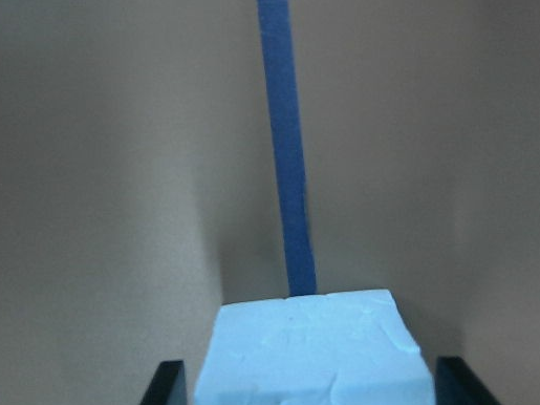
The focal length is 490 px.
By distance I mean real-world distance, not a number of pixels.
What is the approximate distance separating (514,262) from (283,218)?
0.270ft

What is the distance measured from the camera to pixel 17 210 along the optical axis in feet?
0.577

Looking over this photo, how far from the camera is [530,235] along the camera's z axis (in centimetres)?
16.8

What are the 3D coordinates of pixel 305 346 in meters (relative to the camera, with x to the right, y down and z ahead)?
(0.010, 0.042, 0.141)

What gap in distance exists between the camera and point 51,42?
16.4cm

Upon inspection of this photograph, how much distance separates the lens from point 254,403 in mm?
120

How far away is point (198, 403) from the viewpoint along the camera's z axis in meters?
0.121

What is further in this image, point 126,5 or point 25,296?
point 25,296

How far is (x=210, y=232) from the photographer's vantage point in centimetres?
17.4

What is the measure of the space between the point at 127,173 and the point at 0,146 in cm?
4.6

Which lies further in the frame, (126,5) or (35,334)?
(35,334)

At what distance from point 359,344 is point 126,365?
9.5 cm

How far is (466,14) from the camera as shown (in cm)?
15.6

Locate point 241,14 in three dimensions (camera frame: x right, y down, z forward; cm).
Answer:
(-0.9, -6.1, 15.9)

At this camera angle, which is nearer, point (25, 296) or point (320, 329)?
point (320, 329)

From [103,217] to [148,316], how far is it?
0.131ft

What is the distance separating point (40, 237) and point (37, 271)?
1.3cm

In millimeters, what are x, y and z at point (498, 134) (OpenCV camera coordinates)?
(76, -23, 162)

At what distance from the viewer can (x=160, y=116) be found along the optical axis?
0.167m

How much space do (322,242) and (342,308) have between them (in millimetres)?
24

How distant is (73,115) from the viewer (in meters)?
0.168
